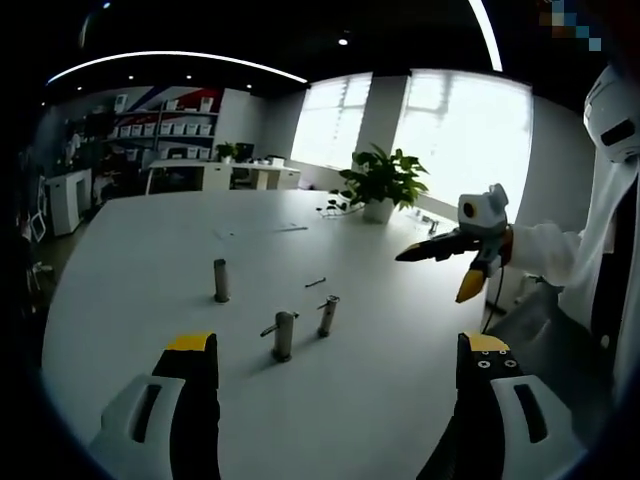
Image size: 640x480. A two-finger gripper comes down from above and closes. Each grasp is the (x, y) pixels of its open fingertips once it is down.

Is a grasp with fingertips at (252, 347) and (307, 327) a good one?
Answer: Yes

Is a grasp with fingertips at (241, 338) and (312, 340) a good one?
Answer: Yes

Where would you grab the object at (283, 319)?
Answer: [[250, 347], [308, 327]]

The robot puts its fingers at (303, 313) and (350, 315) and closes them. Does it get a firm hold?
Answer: Yes

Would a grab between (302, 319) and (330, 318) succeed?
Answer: No

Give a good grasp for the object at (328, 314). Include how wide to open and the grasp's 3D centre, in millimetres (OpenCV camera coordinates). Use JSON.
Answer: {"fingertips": [[314, 325], [340, 307]], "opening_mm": 58, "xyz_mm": [-8, 95, 269]}

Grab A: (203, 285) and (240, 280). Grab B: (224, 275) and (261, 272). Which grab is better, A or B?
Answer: A

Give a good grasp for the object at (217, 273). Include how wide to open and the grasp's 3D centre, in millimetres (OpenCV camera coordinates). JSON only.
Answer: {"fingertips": [[201, 280], [240, 278]], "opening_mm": 62, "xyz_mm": [-168, 52, 281]}

